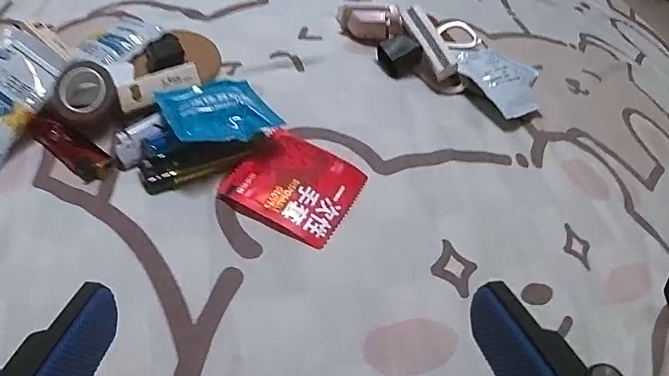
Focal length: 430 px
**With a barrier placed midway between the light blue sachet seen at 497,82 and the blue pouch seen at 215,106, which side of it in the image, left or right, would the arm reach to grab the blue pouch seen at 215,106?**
left

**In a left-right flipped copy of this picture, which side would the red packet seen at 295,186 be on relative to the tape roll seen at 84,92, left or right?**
left

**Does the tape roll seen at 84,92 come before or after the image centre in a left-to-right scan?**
before

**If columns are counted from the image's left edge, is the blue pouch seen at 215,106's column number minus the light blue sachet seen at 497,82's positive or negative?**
negative

